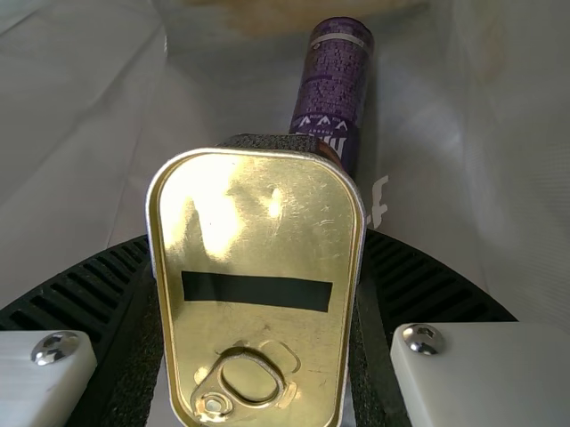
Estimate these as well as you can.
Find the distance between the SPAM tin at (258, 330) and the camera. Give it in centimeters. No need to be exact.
About 10 centimeters.
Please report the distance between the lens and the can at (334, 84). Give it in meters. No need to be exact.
About 0.25 meters.
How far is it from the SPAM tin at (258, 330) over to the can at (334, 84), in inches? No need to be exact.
About 8 inches.
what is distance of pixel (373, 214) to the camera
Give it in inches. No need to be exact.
About 10 inches.
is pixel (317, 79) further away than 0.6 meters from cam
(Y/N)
N.
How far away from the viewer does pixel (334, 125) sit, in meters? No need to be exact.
About 0.24 meters.
